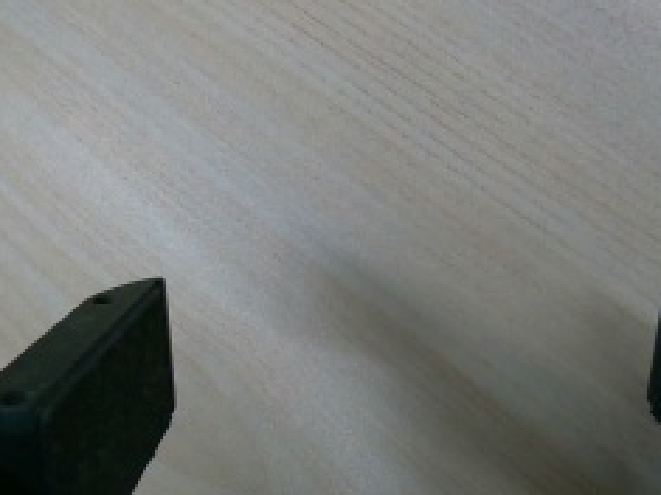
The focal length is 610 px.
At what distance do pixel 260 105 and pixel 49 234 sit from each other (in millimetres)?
62

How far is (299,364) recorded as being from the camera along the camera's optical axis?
13.4 cm

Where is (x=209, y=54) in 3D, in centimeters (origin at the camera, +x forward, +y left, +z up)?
(13.6, 2.6, 4.2)

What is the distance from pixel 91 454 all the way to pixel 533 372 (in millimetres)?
83

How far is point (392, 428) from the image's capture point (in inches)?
5.06

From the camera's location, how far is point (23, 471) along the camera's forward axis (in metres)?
0.063

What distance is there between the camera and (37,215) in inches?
5.98

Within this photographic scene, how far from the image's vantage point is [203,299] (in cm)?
14.0

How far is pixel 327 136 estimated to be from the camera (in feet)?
0.423

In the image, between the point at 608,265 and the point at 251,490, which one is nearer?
the point at 608,265

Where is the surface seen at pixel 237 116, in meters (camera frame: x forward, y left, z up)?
(0.135, 0.020, 0.028)

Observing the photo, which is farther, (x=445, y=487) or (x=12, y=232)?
(x=12, y=232)

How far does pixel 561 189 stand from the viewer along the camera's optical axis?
0.380 feet

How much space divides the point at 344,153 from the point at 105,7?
66 mm

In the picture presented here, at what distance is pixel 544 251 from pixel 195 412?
0.086m

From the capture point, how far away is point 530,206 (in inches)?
4.63

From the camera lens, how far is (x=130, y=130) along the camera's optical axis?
143 millimetres

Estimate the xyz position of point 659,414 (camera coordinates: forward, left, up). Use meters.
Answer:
(0.090, -0.050, -0.026)

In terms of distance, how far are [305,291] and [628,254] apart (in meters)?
0.065
